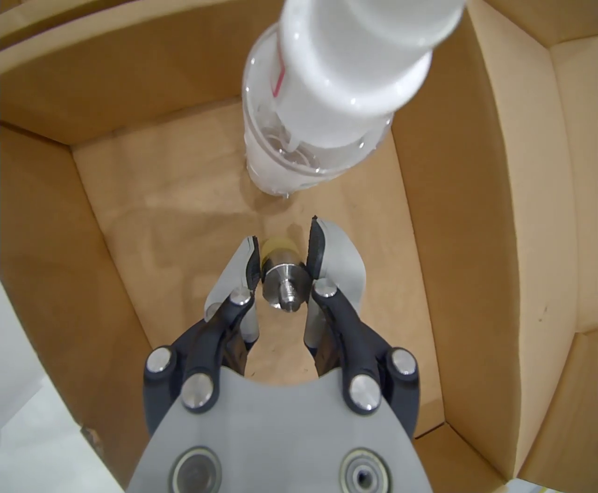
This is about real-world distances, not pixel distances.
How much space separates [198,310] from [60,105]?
13.1cm

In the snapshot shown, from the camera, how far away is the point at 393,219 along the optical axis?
0.167 meters

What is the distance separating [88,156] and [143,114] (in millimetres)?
44

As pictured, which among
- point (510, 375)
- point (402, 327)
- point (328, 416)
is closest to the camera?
point (328, 416)

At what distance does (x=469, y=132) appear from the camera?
110 mm

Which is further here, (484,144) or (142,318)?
(142,318)

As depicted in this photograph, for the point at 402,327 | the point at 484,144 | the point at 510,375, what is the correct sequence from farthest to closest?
the point at 402,327, the point at 510,375, the point at 484,144

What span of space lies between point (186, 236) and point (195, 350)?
9.3 centimetres

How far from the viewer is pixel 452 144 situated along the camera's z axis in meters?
0.121

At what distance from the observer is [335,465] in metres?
0.045

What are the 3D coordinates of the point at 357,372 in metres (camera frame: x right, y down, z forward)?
(0.018, 0.038, 0.061)

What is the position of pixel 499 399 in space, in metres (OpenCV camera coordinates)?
(0.145, 0.113, 0.140)

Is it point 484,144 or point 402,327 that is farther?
point 402,327

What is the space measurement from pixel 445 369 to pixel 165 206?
25.6 centimetres

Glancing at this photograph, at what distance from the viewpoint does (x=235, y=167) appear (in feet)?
0.474

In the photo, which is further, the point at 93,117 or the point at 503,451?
the point at 503,451

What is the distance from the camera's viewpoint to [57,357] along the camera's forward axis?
84 mm

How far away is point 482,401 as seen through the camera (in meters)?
0.154

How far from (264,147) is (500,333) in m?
0.174

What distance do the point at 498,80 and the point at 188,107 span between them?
0.169 metres

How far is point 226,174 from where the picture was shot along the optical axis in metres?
0.144

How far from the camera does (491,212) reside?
114 mm

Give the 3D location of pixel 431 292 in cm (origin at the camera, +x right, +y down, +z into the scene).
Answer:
(11.1, 4.4, 17.4)
